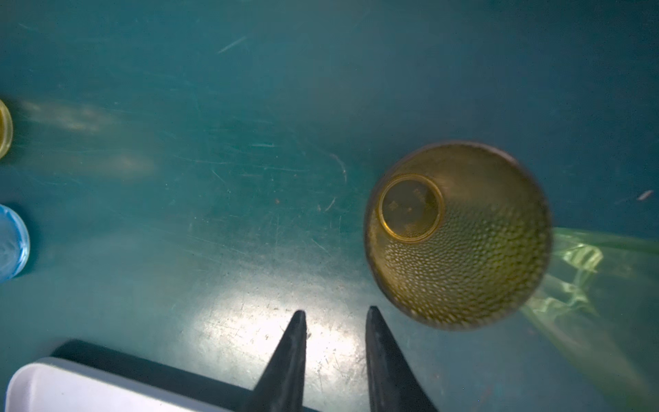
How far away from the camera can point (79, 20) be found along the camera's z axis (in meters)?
0.190

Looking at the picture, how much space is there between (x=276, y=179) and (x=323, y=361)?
0.140 metres

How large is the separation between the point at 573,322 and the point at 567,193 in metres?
0.087

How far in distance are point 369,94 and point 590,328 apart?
0.223 metres

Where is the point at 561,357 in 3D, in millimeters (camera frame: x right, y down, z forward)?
(166, 114, 167)

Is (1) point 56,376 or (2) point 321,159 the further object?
(1) point 56,376

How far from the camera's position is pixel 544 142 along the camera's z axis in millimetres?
161

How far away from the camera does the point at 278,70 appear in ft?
0.580

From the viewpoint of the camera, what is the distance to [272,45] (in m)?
0.176

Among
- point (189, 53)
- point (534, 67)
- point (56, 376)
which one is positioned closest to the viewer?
point (534, 67)

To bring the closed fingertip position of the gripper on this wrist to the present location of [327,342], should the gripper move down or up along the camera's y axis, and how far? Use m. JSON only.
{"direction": "down", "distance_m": 0.063}

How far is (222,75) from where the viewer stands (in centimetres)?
18.1

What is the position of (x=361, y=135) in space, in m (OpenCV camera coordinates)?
(0.023, -0.037, 0.173)

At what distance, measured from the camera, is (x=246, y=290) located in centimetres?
18.7

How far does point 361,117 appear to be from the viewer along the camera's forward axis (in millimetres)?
172

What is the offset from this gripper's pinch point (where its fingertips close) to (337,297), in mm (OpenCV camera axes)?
(6, 28, 86)

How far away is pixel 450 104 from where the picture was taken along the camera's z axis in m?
0.166

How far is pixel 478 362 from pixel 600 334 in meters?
0.085

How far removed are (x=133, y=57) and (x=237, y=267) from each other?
7.09 inches

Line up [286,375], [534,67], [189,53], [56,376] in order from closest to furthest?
[286,375] < [534,67] < [189,53] < [56,376]

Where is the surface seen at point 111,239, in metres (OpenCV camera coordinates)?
(-0.187, 0.041, 0.196)

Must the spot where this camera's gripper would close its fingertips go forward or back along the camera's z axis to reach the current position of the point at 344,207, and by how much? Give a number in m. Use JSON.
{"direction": "forward", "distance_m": 0.082}

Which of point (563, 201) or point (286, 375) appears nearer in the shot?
point (286, 375)

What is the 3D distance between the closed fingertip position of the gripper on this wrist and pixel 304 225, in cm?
9.1

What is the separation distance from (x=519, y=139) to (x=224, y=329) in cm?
26.4

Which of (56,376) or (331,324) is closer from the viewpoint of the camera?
(331,324)

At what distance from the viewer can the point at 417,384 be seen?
61 mm
